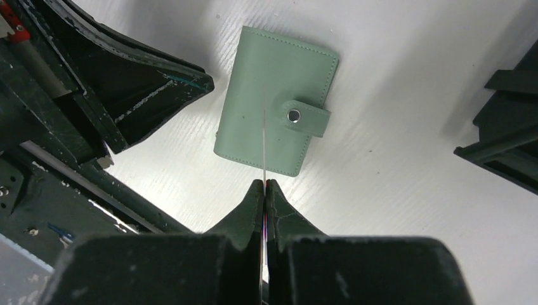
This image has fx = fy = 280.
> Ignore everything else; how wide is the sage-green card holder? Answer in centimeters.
8.1
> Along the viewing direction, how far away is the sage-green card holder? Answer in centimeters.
20.4
